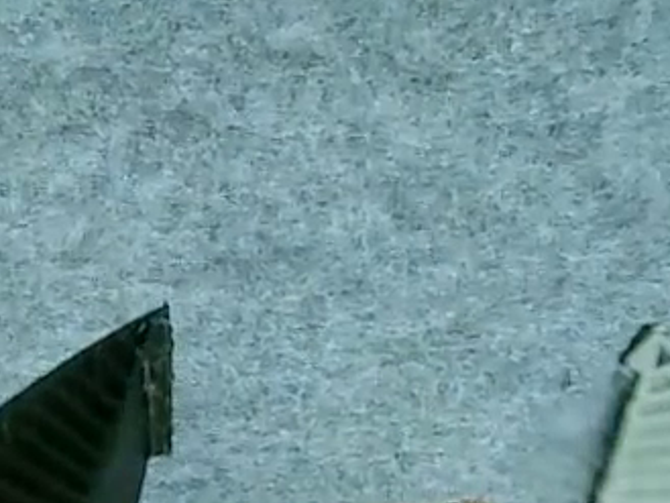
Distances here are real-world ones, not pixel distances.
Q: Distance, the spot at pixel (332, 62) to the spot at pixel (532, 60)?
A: 3.8cm
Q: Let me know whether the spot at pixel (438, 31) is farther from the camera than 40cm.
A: No
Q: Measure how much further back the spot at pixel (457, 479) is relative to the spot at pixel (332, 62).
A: 5.9cm
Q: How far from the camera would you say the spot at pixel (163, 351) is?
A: 12.5cm
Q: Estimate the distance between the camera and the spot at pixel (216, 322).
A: 20.5cm
